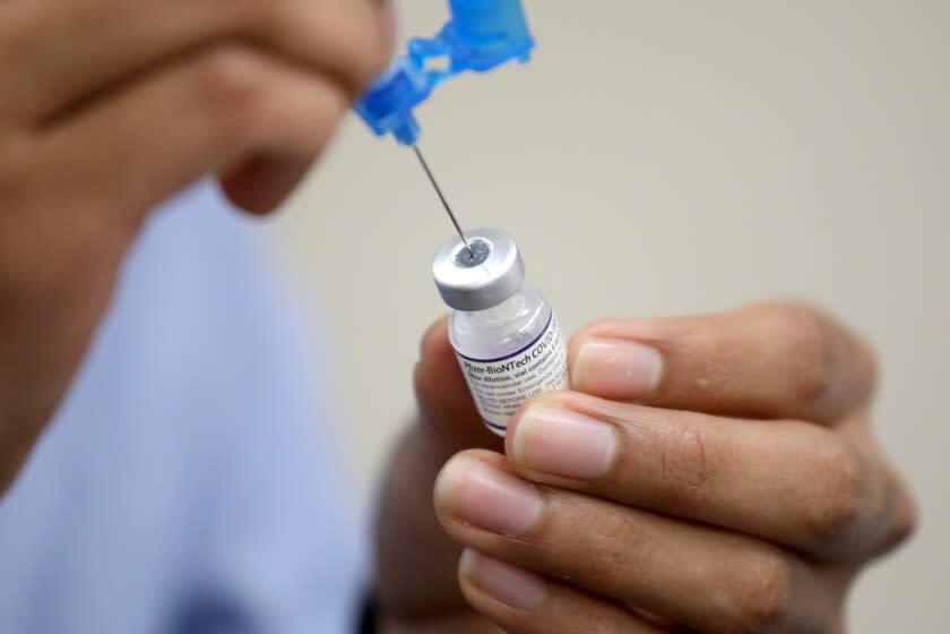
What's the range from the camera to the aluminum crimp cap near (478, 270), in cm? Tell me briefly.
The depth of the aluminum crimp cap near (478, 270) is 19.6 centimetres.

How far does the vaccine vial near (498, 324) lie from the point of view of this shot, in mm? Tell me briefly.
Measured from the camera, the vaccine vial near (498, 324) is 202 millimetres away.

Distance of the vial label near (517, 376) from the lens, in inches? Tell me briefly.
The vial label near (517, 376) sits 8.0 inches from the camera.

